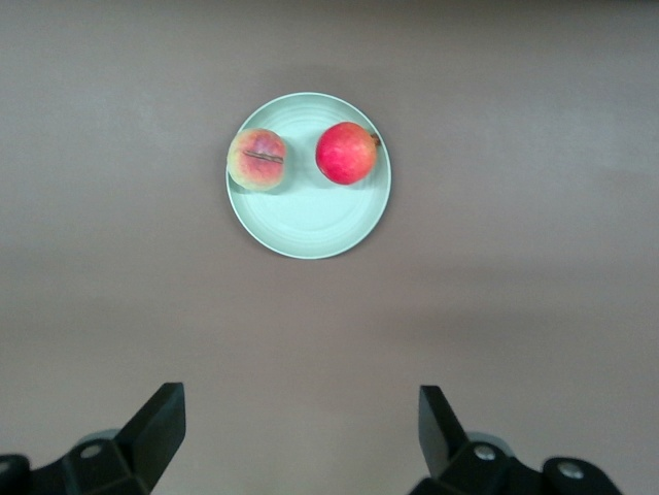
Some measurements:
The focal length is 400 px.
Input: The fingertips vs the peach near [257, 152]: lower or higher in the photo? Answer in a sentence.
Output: The fingertips are lower in the photo.
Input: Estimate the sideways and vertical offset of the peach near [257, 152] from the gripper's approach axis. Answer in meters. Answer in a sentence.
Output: The alignment correction needed for the peach near [257, 152] in gripper coordinates is 0.080 m to the left and 0.142 m up.
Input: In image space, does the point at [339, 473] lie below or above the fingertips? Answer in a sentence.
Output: In the frame, the point at [339, 473] is below the fingertips.
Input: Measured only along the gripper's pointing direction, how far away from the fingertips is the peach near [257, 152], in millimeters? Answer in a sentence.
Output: The fingertips would draw level with the peach near [257, 152] after a forward move of 363 mm.
